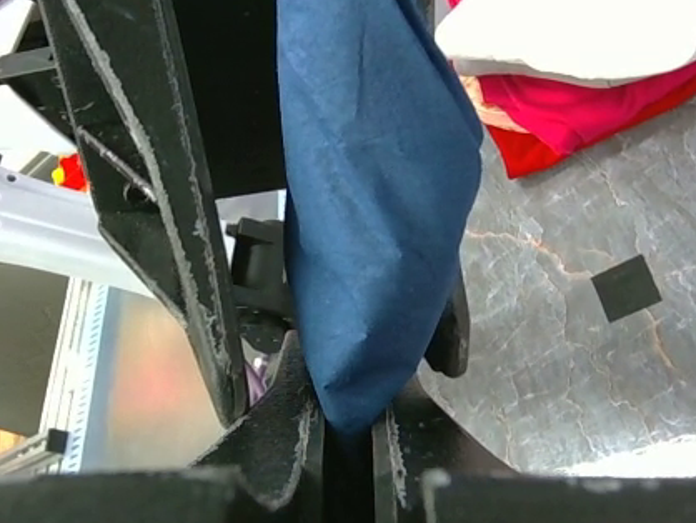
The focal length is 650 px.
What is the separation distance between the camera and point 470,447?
0.087 m

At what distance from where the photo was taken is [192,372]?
2.349ft

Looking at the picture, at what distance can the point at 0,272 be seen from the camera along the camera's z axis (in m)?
1.408

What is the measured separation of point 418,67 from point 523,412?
38.4 cm

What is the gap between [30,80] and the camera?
0.255 m

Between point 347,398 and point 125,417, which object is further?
point 125,417

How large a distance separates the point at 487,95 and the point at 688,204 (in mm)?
176

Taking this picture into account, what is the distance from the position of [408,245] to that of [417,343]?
0.016 metres

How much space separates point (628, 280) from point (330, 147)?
38.2cm

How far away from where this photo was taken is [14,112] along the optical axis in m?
0.280

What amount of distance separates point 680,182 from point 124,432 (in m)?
0.637

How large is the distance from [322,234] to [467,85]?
48.6cm

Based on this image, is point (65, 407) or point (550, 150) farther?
point (65, 407)

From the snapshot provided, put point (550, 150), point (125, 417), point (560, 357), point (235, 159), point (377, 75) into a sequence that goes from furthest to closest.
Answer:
1. point (125, 417)
2. point (550, 150)
3. point (560, 357)
4. point (235, 159)
5. point (377, 75)

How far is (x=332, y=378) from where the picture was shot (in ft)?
0.332

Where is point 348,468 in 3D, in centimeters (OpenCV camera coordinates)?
(0.0, 3.0, 9.5)

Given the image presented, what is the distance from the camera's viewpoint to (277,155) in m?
0.165

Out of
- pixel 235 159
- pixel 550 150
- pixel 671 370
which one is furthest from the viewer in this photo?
pixel 550 150

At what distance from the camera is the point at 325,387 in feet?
0.333

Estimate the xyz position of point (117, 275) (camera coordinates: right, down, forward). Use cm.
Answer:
(-15.5, 1.0, 44.1)

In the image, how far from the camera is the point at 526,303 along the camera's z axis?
1.555 ft

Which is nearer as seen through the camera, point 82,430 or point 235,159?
point 235,159

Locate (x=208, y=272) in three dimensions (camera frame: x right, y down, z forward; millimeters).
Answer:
(-21, 2, 100)
